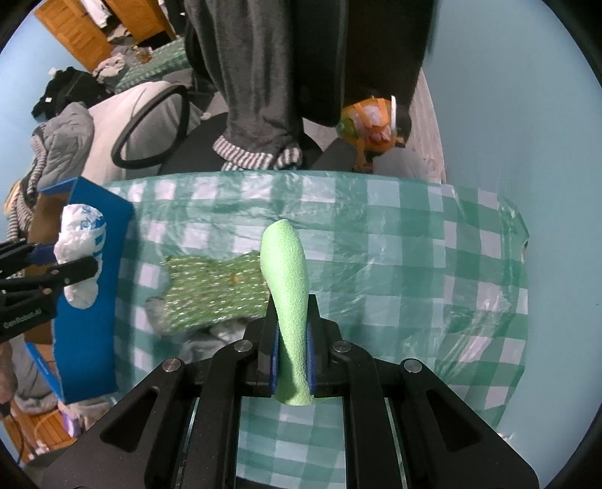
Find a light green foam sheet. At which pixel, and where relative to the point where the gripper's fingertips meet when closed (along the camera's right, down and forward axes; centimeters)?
[288,278], offset (-0.3, -2.1, -2.3)

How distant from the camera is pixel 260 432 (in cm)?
19.5

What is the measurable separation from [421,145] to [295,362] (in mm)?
862

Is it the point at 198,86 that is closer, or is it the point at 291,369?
the point at 291,369

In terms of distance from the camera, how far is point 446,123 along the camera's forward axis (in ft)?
1.550

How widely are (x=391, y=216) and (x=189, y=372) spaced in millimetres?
221

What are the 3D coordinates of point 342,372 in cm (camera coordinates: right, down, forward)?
(1.8, 4.4, 6.9)

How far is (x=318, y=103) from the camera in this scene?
36.9 cm

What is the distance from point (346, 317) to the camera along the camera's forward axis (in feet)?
0.691

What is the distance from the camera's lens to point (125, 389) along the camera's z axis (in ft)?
0.765

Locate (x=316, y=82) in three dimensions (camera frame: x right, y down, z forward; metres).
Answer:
(0.042, -0.275, 0.325)

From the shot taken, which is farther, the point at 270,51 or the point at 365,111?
the point at 365,111

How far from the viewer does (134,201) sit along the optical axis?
0.296 metres

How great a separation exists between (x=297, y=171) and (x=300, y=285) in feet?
0.589

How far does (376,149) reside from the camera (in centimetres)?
67.2

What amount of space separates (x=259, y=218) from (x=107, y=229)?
0.729 feet

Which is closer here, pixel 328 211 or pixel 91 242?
pixel 91 242

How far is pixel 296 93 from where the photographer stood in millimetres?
395
